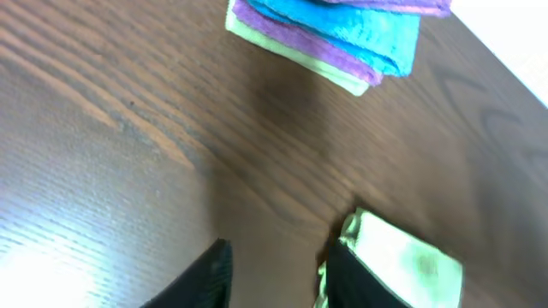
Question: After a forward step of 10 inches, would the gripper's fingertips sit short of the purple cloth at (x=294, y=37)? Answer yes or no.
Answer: no

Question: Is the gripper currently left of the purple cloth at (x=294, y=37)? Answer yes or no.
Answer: yes

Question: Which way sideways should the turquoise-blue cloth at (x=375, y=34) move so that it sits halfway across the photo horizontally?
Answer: left

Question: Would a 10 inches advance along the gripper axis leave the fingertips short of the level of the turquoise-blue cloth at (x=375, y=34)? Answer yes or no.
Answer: no

